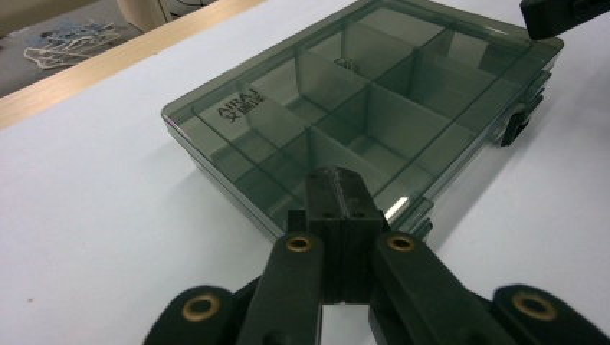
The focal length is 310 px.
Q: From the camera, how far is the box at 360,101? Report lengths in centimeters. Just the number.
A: 18.2
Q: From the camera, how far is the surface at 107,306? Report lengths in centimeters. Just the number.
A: 15.3
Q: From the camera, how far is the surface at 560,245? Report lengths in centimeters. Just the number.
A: 15.4
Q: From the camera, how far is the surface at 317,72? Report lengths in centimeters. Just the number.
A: 20.9
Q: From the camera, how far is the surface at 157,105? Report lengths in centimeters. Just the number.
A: 25.0
